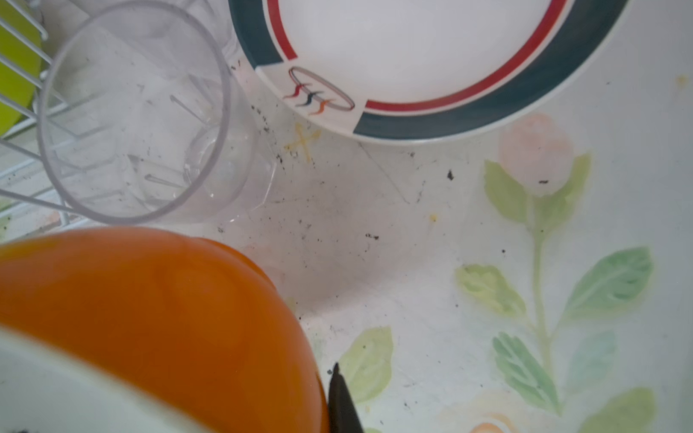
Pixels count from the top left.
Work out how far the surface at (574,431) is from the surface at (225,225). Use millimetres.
237 mm
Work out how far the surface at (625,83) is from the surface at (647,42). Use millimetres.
25 mm
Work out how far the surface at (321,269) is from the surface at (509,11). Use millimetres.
167 mm
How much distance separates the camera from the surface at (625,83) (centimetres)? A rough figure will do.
19 cm
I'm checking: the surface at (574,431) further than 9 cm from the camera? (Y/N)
Y
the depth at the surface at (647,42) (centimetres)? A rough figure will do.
19 cm
